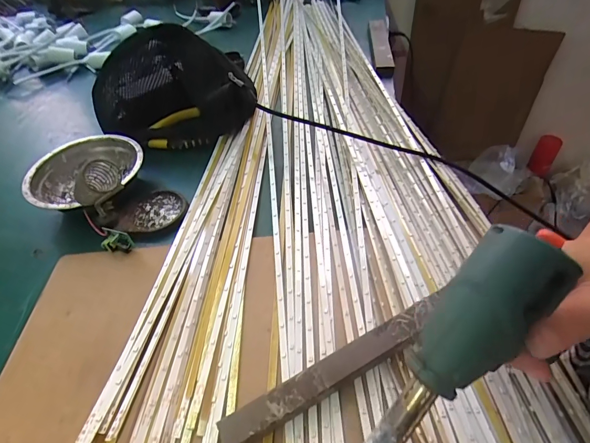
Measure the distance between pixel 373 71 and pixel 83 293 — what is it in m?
0.465

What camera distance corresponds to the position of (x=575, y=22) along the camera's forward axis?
81.4 centimetres

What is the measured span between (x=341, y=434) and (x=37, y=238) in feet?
1.183

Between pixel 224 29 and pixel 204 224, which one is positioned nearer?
pixel 204 224

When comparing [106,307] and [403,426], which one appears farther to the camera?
[106,307]

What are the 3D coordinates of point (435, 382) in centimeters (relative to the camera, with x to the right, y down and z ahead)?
(6.6, 7.5, 16.7)

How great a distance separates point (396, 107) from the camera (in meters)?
0.472

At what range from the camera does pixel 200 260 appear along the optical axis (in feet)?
1.124

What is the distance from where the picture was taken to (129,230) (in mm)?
378

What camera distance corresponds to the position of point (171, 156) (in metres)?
0.476

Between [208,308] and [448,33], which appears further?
[448,33]

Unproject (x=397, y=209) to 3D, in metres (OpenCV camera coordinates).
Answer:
(0.106, -0.012, 0.371)

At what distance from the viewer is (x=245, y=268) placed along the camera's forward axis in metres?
0.338

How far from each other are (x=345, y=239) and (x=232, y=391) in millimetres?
170

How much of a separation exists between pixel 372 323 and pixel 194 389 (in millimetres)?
145

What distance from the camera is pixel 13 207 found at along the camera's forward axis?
0.418 m

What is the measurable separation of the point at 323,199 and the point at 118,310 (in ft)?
0.748

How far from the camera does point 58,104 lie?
23.88 inches

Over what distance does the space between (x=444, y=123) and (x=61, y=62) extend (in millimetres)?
928

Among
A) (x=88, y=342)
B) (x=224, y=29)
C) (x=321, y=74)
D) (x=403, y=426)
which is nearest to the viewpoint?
(x=403, y=426)

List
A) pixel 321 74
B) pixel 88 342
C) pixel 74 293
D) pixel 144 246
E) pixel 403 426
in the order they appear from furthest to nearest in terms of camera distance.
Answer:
pixel 321 74
pixel 144 246
pixel 74 293
pixel 88 342
pixel 403 426

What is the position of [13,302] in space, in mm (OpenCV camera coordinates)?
(-262, 75, 333)

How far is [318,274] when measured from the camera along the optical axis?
0.327 m
